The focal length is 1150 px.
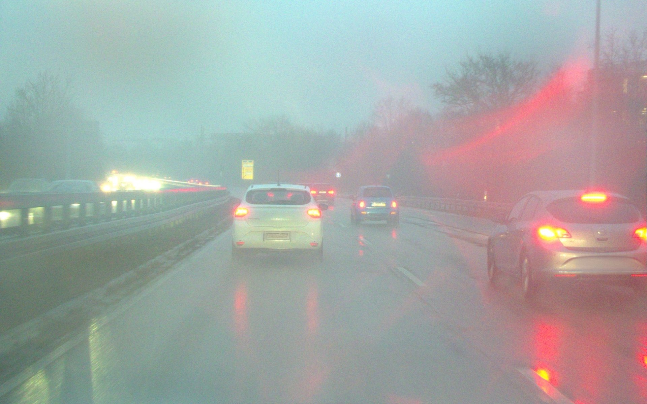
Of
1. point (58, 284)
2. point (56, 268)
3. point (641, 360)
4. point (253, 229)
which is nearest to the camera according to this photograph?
point (641, 360)

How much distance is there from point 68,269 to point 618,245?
8.34 metres

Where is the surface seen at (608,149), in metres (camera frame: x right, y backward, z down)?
(3.50, -14.09, -0.59)

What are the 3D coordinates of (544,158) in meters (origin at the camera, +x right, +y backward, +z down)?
(2.78, -14.34, -0.49)

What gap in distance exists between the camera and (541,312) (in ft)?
46.7

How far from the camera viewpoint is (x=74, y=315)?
1283 centimetres

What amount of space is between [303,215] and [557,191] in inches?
279

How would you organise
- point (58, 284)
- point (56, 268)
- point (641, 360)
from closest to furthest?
point (641, 360)
point (58, 284)
point (56, 268)

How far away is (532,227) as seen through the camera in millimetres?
14236

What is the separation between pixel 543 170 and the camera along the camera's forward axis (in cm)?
1426

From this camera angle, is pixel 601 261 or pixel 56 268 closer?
pixel 601 261

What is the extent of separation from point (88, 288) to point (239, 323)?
591 cm

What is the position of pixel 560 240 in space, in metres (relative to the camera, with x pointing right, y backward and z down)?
(2.96, -14.30, 0.52)

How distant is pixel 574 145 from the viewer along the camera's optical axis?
14.2 m

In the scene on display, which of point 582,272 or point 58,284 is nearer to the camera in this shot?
point 582,272

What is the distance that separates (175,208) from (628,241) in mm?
18984

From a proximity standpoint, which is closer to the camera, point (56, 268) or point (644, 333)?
point (644, 333)

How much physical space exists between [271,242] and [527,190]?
707 centimetres

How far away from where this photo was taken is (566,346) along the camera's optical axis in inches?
556

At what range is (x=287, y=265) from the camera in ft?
67.1

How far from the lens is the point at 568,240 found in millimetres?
14314

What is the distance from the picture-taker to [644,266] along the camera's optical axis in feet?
46.3

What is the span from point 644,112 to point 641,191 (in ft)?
3.16
